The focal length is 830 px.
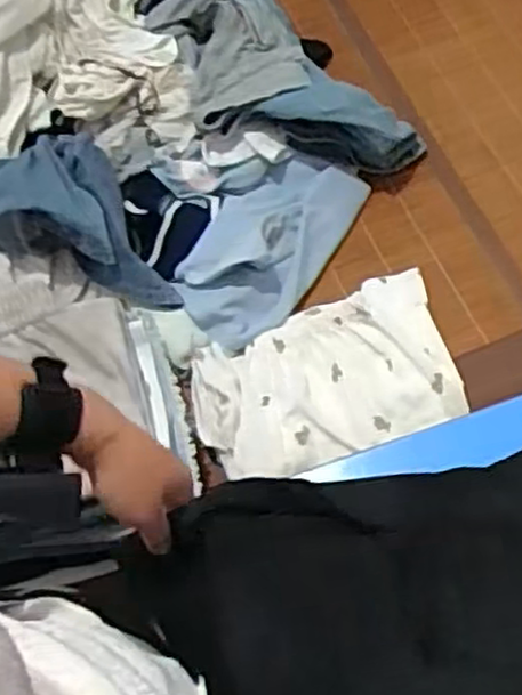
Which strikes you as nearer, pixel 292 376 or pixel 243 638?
pixel 243 638

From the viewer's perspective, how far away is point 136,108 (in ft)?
3.540

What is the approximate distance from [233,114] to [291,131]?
2.97 inches

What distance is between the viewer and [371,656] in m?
0.549

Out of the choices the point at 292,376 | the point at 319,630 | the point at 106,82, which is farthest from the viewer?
the point at 106,82

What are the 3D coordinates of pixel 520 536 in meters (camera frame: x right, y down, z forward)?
(0.178, 0.130, 0.556)

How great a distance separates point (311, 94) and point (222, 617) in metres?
0.680

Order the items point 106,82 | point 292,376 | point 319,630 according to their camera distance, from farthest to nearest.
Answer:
point 106,82
point 292,376
point 319,630

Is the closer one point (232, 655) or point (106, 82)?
point (232, 655)

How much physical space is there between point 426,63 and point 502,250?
1.099ft

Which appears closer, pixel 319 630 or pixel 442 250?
pixel 319 630

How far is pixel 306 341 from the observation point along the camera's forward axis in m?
0.972

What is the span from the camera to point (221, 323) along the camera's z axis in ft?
3.242

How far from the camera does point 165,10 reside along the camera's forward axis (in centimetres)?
113.3

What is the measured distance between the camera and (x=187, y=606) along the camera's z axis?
57.8 cm

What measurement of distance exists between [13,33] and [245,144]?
303 millimetres

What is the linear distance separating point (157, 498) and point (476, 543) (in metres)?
0.216

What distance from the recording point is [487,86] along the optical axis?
3.848ft

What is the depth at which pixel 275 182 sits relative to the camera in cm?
110.2

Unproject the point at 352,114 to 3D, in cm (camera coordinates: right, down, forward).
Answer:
(11.3, -28.5, 101.1)

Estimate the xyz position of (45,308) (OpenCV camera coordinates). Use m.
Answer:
(-0.205, -0.038, 0.834)

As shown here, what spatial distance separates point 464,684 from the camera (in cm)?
53.1

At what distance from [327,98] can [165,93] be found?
218mm
